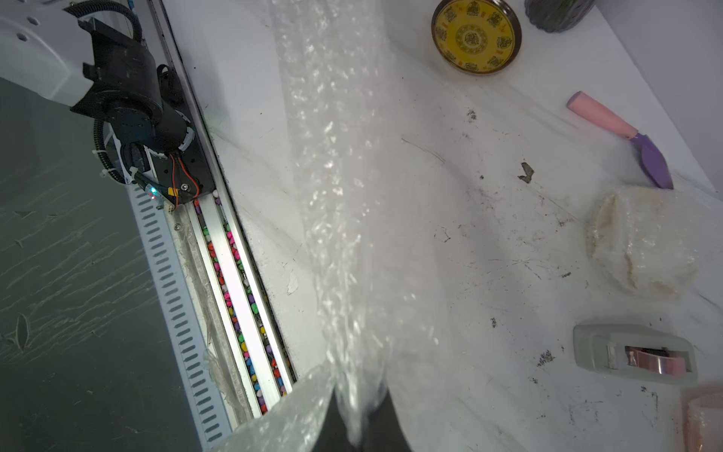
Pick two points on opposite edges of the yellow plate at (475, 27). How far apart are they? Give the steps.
Real size ~ 15.3 cm
Opposite edges: (433, 37), (521, 37)
Size in the image = 521 - 433 = 88 px
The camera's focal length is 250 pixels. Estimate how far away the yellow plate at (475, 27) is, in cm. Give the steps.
Distance = focal length * real size / size in the image = 250 * 15.3 / 88 = 43.5 cm
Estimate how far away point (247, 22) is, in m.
0.440
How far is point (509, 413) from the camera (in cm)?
34.6
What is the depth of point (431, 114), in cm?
42.2
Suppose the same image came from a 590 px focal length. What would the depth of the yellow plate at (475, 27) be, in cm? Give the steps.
Distance = focal length * real size / size in the image = 590 * 15.3 / 88 = 102.6 cm
